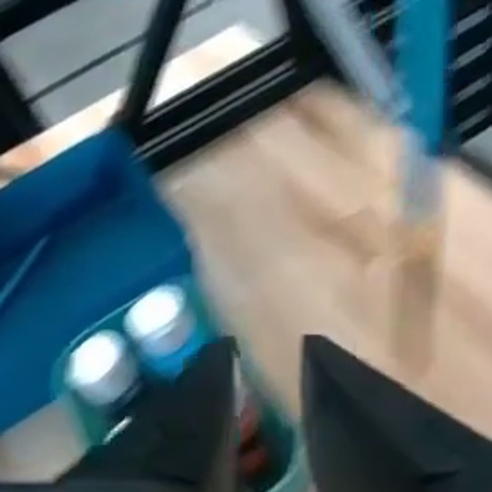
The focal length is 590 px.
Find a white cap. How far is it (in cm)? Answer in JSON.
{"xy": [100, 366], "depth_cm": 29.2}
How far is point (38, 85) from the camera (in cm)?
252.0
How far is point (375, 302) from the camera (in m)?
0.386
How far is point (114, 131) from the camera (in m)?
0.497
